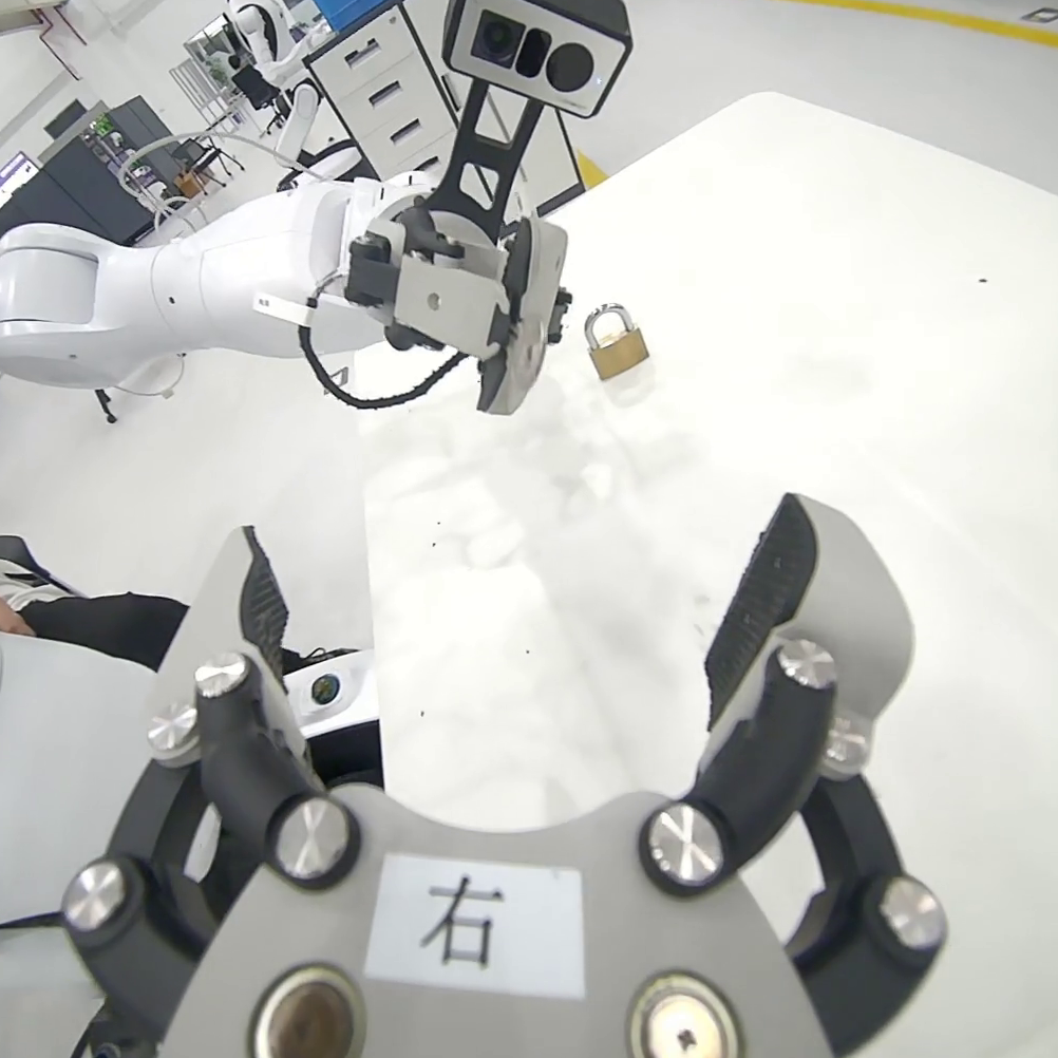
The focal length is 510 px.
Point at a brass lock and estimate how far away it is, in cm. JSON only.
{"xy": [618, 341], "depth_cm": 40.4}
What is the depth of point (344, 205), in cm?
33.5
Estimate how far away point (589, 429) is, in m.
0.41
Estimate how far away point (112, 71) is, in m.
4.24
